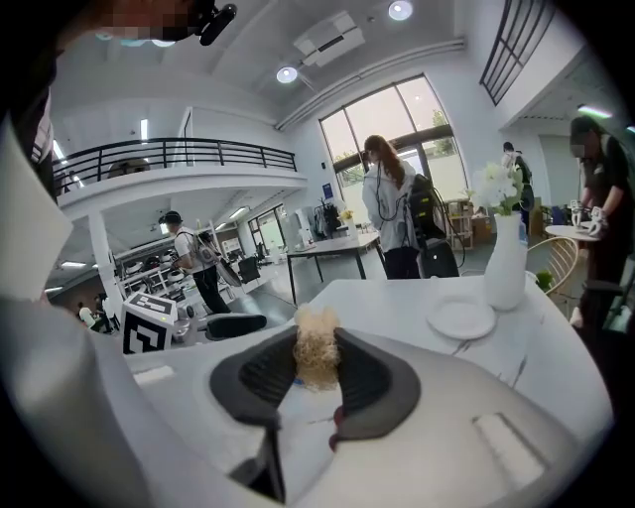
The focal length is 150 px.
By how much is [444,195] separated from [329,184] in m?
3.207

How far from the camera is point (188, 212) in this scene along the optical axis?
10.992ft

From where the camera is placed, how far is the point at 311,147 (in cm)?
422.6

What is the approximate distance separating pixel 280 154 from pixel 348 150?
214.2cm

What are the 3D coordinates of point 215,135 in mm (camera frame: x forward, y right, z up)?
(2701, -2565, 2957)

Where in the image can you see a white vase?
(505, 262)

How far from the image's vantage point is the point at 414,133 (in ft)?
9.252

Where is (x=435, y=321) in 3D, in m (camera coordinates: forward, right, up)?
(0.256, 0.249, -0.146)

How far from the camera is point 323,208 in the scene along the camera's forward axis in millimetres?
4379

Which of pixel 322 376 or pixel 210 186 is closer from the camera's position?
pixel 322 376

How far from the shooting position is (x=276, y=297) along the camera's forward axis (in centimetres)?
264.7

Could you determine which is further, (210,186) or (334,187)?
(334,187)

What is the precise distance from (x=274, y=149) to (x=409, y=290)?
16.699 ft

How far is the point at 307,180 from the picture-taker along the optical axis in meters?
4.650

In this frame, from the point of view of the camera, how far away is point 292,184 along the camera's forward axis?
14.095ft

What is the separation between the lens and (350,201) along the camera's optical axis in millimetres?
4479

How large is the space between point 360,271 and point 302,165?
181.65 inches
